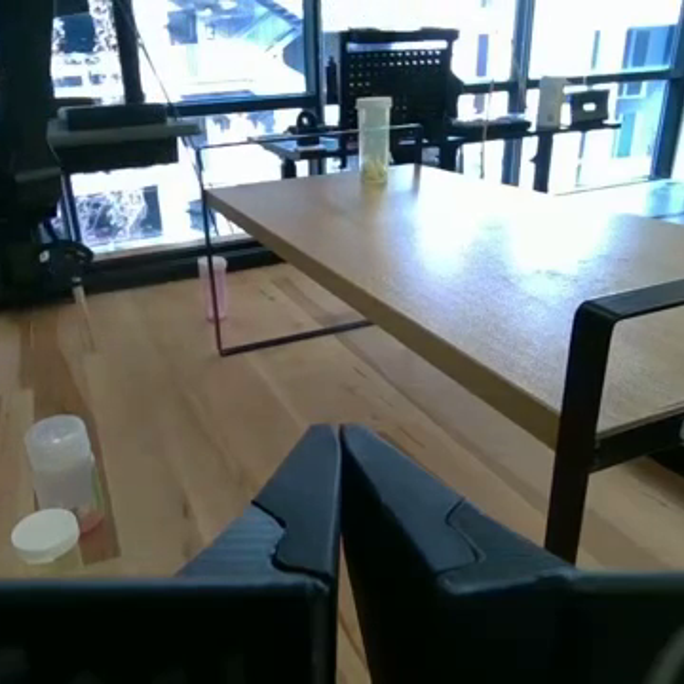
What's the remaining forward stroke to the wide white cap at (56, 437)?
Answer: 19 centimeters.
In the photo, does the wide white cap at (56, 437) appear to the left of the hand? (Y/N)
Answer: Y.
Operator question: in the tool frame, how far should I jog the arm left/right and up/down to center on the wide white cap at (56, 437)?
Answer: Left by 13 centimeters; down by 10 centimeters.
